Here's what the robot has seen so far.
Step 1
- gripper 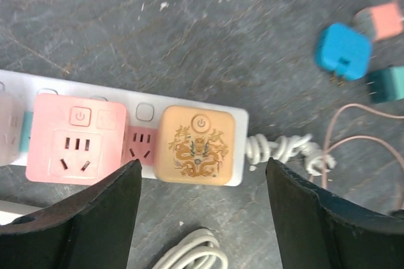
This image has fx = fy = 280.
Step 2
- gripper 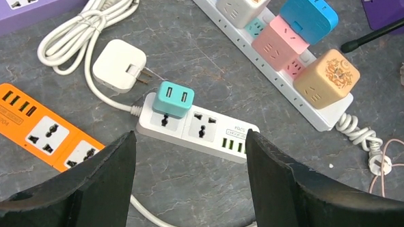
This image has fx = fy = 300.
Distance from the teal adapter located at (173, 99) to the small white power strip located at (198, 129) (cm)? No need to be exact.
Best guess: 7 centimetres.
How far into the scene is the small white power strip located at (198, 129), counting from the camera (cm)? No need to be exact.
About 38 centimetres.
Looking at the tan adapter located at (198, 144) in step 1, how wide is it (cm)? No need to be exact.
Around 6 centimetres, I'd say.
